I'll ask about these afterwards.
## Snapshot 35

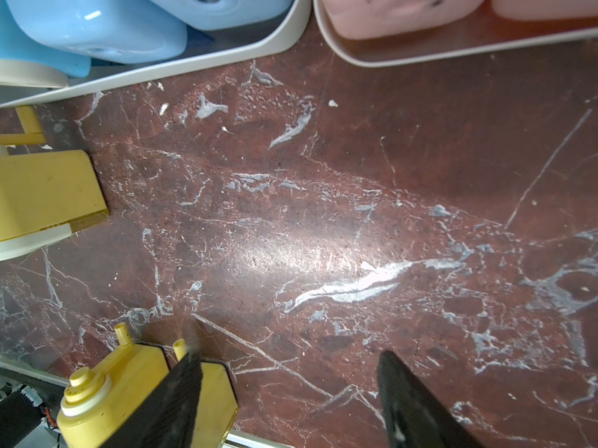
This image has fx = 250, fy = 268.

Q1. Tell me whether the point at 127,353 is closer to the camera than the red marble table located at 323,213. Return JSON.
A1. {"value": false}

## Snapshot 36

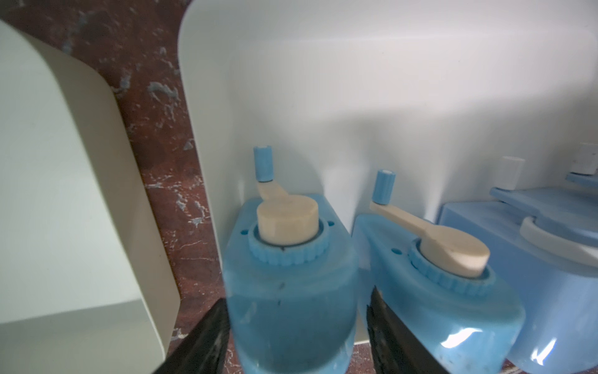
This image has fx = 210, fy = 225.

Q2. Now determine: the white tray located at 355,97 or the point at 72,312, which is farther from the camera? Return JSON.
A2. {"value": "point at 72,312"}

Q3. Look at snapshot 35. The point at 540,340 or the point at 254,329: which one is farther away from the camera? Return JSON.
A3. {"value": "point at 254,329"}

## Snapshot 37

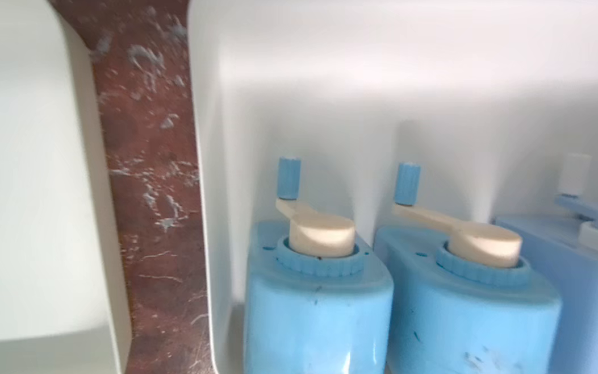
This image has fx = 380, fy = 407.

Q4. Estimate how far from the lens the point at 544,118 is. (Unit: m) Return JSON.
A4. {"value_m": 0.215}

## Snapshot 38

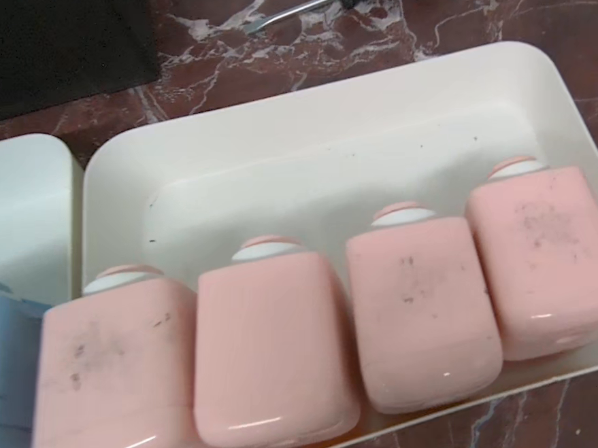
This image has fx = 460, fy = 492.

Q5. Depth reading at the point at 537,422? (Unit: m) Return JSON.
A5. {"value_m": 0.206}

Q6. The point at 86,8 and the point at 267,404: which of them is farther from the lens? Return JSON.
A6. {"value": "point at 86,8"}

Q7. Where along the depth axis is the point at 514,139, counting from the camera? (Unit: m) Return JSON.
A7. {"value_m": 0.278}

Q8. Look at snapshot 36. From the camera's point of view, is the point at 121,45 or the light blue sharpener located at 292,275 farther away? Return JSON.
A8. {"value": "point at 121,45"}

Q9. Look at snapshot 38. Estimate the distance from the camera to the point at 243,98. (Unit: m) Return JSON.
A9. {"value_m": 0.348}

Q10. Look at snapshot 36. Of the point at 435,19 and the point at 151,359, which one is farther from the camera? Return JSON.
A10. {"value": "point at 151,359"}

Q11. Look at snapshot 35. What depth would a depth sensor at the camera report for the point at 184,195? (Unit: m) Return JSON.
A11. {"value_m": 0.198}

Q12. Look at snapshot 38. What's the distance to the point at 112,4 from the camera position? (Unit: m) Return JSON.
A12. {"value_m": 0.316}

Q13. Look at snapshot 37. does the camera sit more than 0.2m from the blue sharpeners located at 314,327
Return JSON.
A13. {"value": false}

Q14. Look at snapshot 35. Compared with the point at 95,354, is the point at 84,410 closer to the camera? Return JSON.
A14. {"value": true}

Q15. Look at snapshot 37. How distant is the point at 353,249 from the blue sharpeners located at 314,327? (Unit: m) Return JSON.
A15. {"value_m": 0.032}

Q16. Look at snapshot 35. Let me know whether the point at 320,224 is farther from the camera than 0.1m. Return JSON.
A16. {"value": true}

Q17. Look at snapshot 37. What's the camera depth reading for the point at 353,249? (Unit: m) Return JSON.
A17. {"value_m": 0.145}

